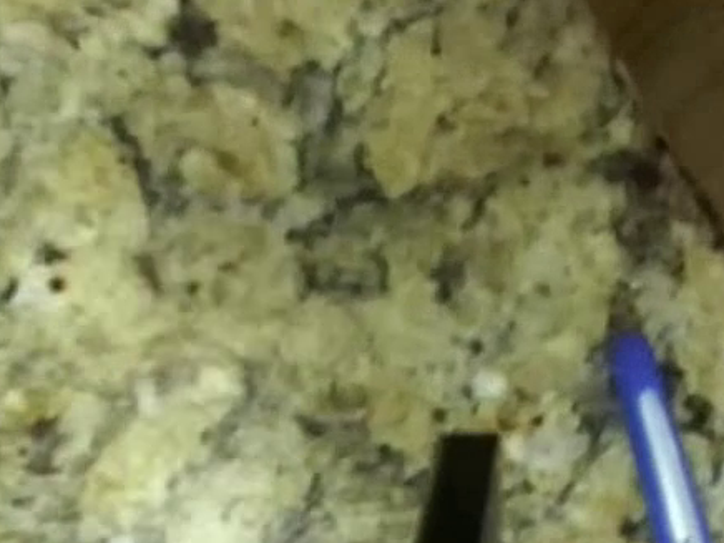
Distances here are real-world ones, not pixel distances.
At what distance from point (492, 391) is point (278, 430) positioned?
0.116 ft

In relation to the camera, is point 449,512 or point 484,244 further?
point 484,244

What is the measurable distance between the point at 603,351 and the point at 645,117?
0.040 m

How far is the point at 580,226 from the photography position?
0.203 metres

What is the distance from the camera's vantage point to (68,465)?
0.676ft

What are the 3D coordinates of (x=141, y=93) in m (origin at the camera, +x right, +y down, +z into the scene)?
(-0.033, -0.027, 0.204)

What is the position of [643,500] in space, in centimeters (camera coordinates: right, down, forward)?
(4.8, 3.9, 20.4)

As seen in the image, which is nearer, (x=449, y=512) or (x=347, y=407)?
(x=449, y=512)

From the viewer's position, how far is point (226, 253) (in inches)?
8.04

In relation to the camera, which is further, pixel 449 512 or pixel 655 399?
pixel 655 399

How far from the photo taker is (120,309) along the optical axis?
0.205 metres

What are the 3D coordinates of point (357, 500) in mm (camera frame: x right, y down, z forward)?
(0, 38, 205)

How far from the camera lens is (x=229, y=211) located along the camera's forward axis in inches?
8.03

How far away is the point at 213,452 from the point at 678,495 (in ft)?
0.251

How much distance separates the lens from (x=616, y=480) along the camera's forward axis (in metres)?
0.203

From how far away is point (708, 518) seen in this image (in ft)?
0.664

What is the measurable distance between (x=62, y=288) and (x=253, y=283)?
2.9cm

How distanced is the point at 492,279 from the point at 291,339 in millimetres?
34

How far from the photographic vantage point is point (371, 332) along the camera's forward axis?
204 mm

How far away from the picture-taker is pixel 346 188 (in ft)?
0.667

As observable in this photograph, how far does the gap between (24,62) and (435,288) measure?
7.1cm
